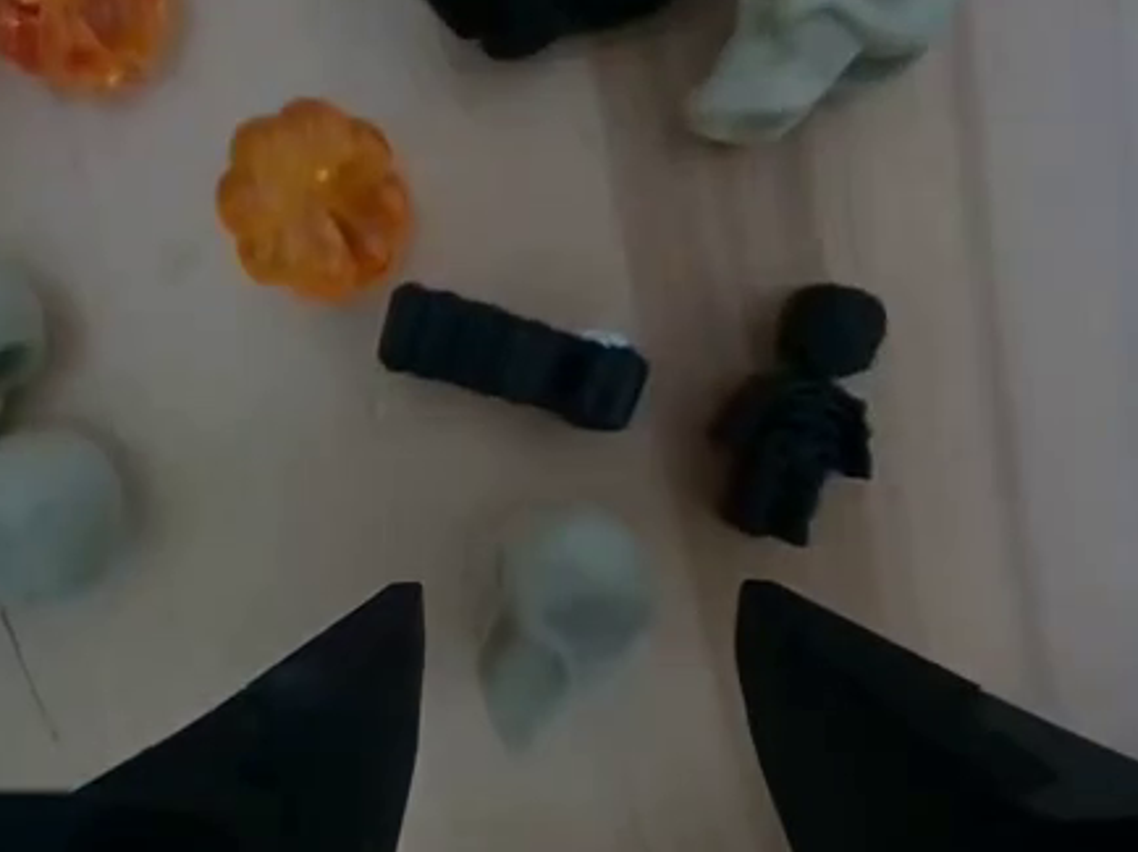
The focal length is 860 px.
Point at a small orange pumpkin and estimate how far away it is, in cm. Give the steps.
Position in the image: (315, 203)
Opposite edges: (277, 115), (351, 291)
Apparent size = √((351 − 277)² + (291 − 115)²) = 191 px
True size ≈ 2.2 cm
Distance from the camera = focal length × true size ÷ apparent size = 860 × 2.2 ÷ 191 = 9.9 cm
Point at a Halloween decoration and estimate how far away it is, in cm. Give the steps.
Position in the image: (454, 339)
Opposite edges: (387, 325), (639, 394)
Apparent size = √((639 − 387)² + (394 − 325)²) = 261 px
True size ≈ 3.4 cm
Distance from the camera = focal length × true size ÷ apparent size = 860 × 3.4 ÷ 261 = 11.2 cm
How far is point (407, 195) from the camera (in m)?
0.11
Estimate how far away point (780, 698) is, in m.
0.09
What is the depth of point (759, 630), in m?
0.10
